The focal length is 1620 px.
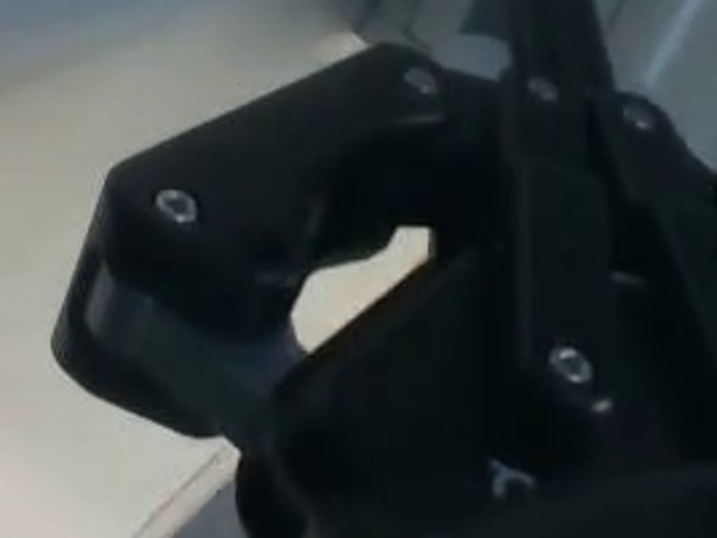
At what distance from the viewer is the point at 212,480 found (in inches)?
30.81

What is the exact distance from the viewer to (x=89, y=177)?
1.862 feet

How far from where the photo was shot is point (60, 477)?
69.0 centimetres

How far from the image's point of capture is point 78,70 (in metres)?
0.525

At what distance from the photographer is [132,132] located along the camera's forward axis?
1.854 ft

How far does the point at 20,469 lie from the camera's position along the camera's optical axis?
66.5cm

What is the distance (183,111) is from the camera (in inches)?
22.62

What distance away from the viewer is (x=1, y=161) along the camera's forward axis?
1.746 feet

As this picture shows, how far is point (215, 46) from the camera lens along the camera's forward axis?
1.845 ft

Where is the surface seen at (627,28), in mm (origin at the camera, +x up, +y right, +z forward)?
(77, 86, 525)

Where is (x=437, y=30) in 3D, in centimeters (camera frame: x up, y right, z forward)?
(8.6, 2.8, 58.7)
